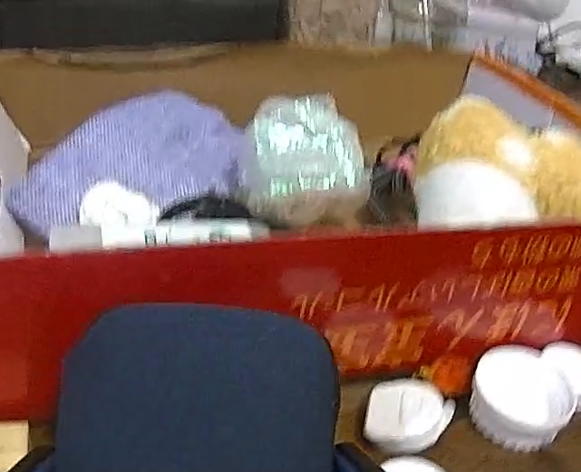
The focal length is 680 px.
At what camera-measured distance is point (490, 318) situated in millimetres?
250

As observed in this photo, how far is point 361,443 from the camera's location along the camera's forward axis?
22.9 cm

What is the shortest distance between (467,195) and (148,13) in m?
0.409

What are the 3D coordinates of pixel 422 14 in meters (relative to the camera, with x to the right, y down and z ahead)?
(0.139, -0.226, 0.662)

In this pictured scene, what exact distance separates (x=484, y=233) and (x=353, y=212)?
11.4 cm

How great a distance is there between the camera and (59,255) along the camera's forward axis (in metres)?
0.178

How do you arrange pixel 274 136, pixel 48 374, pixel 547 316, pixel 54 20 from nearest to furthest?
pixel 48 374 < pixel 547 316 < pixel 274 136 < pixel 54 20

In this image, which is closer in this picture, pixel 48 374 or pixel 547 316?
pixel 48 374

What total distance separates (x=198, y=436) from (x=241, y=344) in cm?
2.0

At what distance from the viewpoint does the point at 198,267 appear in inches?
7.59

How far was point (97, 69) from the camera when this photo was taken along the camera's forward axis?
38.0 cm

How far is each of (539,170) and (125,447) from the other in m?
0.248

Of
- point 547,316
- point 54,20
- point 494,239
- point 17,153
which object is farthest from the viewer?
point 54,20

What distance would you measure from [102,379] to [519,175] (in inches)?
9.00

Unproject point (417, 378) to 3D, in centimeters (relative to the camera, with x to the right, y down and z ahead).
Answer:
(4.9, 5.3, 25.0)

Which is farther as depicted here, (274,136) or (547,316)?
(274,136)

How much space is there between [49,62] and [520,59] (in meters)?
0.523

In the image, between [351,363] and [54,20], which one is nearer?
[351,363]

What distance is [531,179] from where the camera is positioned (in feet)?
0.979

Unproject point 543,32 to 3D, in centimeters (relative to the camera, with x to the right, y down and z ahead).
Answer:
(32.5, -26.0, 79.3)

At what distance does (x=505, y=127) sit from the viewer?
0.308 metres

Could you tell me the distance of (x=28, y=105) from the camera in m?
0.376

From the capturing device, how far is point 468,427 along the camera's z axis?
9.54 inches
